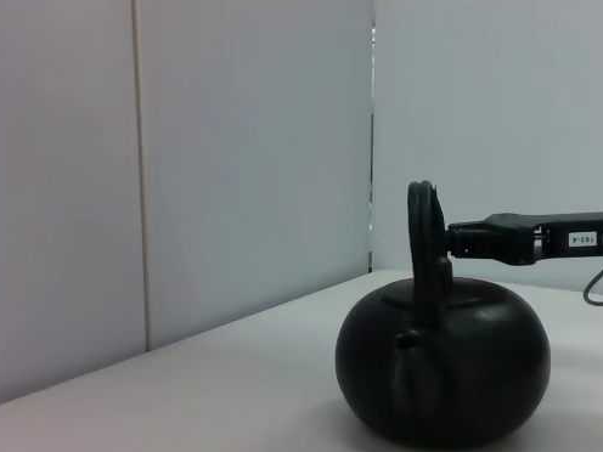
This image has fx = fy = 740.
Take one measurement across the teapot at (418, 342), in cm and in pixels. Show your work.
Real size ~ 11.6 cm
Edges: (346, 401), (493, 283)
Size in pixels = sqrt((493 - 346)**2 + (401 - 283)**2) = 189 px
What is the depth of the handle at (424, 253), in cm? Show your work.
Real size ~ 2.0 cm
Edges: (411, 254), (446, 252)
Size in pixels = sqrt((446 - 411)**2 + (254 - 252)**2) = 35 px
Distance from the camera = focal length * real size / size in pixels = 740 * 2.0 / 35 = 42.3 cm
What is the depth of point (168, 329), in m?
0.67
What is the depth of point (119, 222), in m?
0.60
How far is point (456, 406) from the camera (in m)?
0.40
